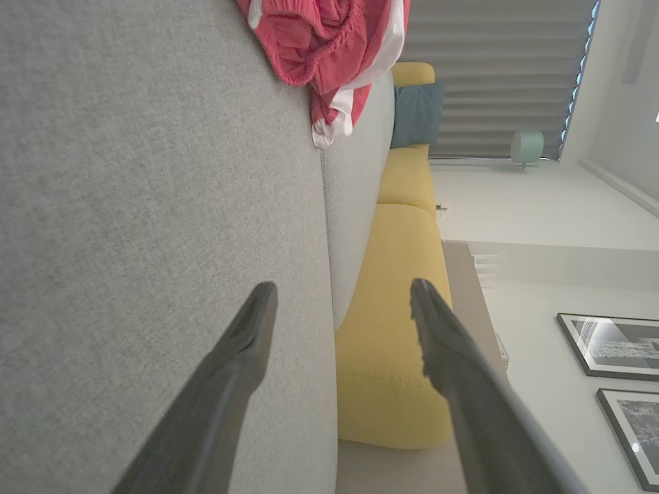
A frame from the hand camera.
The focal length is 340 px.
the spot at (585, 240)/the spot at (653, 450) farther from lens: spot at (585, 240)
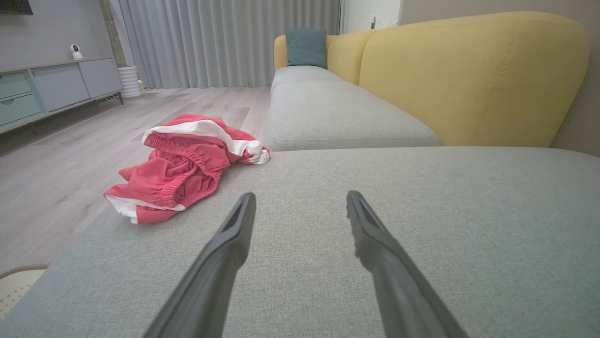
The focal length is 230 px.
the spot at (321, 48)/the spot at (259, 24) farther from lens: spot at (259, 24)
